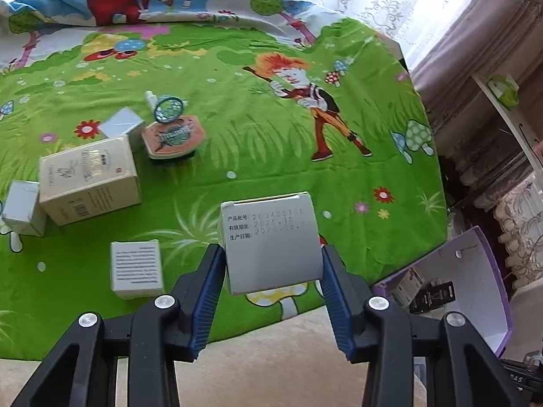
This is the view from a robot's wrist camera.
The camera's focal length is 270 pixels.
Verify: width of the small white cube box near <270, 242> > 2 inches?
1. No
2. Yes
1. No
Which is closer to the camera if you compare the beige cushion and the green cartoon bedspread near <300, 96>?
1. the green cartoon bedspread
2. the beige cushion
2. the beige cushion
